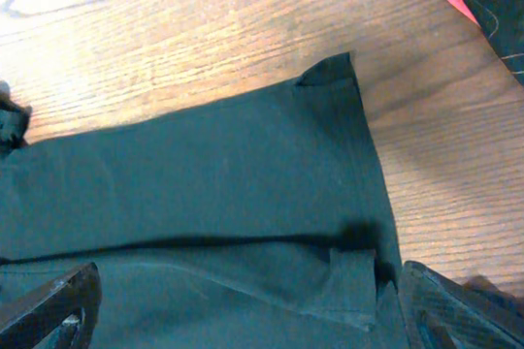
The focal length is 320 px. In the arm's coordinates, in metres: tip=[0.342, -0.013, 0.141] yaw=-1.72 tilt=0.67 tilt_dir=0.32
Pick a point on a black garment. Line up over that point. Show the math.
Black garment: at (520, 22)
Where the gripper would land: (315, 250)
Offset right in the image ≈ 0.135 m
Offset up in the image ≈ 0.148 m
Image right, in the arm's axes = (cos(yaw), sin(yaw)) = (cos(-1.72), sin(-1.72)) = (-0.149, -0.989)
Image up, in the arm's axes = (-sin(yaw), cos(yaw)) = (0.989, -0.149)
Move = offset right × image right + offset up × image up = 0.135 × (-0.149, -0.989) + 0.148 × (0.989, -0.149) = (0.126, -0.156) m
Target = tip + move = (0.342, -0.013) + (0.126, -0.156) = (0.468, -0.169) m
Distance to move = √(0.126² + (-0.156)²) = 0.201 m
Lined up before the move (within 0.02 m)? 0.201 ≥ 0.02, so no
